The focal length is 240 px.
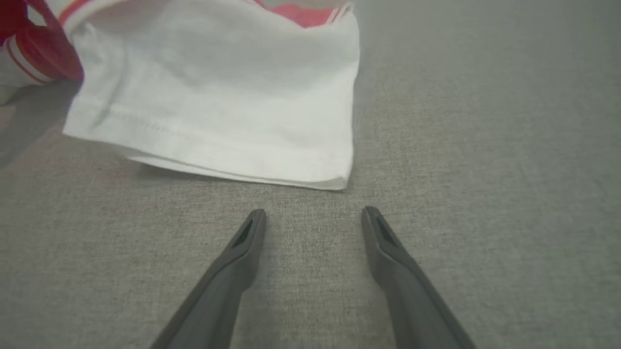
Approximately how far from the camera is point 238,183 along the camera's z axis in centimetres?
11.4

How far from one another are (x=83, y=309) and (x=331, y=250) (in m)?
0.103

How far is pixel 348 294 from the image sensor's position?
3.38 inches

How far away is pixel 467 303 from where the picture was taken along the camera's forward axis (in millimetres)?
83

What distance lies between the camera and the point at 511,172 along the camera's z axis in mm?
103

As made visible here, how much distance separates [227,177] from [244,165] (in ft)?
0.035

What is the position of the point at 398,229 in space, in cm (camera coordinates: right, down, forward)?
(3.6, 2.3, 9.6)

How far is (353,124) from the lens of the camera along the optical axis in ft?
0.402

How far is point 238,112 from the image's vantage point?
0.124 m

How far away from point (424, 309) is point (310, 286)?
0.041 meters

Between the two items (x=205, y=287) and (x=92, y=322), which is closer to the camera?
(x=205, y=287)

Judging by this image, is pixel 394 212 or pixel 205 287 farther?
pixel 394 212

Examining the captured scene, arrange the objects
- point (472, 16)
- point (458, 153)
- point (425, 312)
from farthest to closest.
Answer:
point (472, 16)
point (458, 153)
point (425, 312)

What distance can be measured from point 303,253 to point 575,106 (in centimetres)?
15.4

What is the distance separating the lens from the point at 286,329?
0.270ft

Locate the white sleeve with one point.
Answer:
(218, 97)

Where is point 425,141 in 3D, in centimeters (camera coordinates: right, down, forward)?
(5.5, -1.5, 11.3)

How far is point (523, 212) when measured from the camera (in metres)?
0.094
